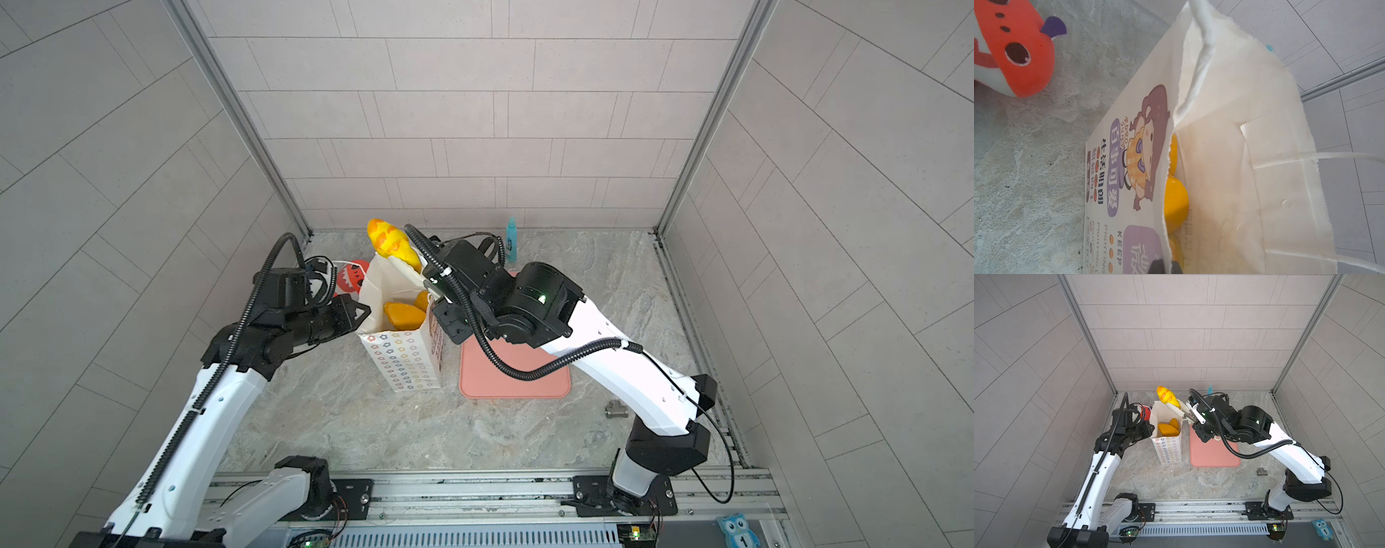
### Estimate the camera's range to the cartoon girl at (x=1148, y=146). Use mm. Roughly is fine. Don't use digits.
one hundred eleven millimetres

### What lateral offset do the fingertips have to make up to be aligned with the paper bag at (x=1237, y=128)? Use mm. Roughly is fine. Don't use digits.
eighty-seven millimetres to the right

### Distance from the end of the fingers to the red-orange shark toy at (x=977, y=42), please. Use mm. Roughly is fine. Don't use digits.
two hundred seventy-two millimetres

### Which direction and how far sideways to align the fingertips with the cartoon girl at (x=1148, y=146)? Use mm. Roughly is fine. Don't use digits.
ten millimetres to the left

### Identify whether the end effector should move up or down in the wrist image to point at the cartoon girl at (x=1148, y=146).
up

